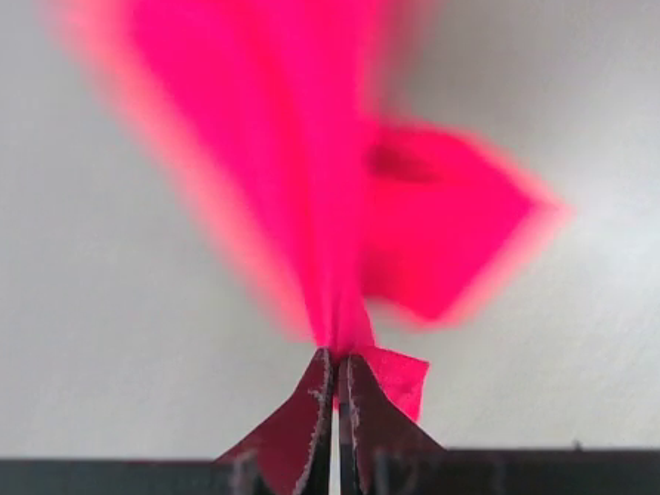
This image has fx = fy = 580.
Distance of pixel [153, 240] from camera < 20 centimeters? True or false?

False

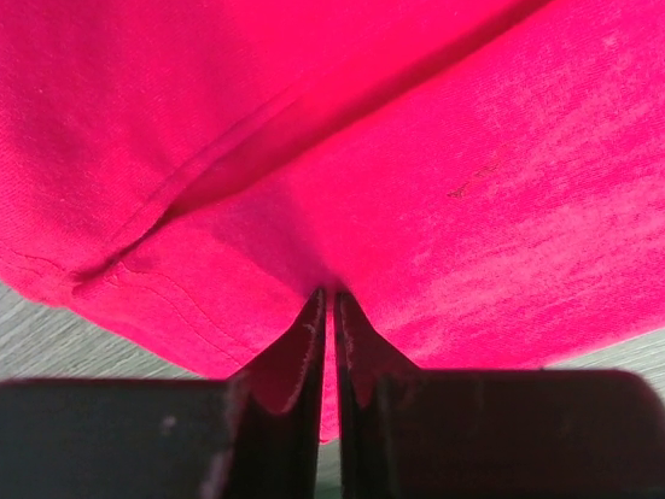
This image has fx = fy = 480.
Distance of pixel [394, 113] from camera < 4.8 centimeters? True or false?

False

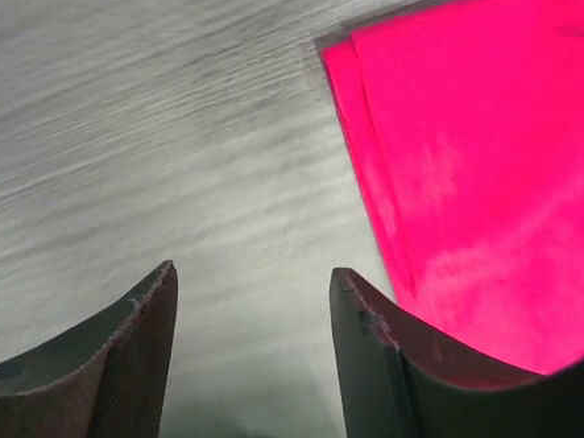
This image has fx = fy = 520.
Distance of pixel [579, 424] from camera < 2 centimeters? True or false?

False

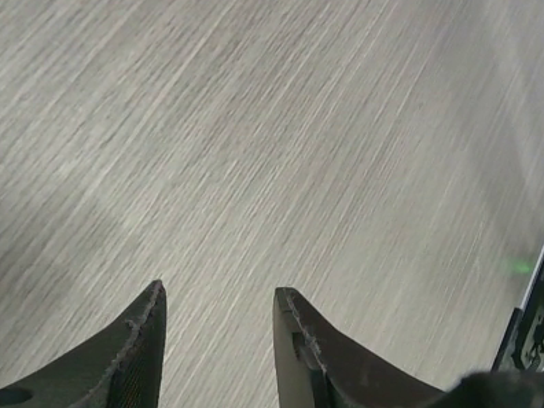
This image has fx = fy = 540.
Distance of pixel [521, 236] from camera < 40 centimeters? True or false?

False

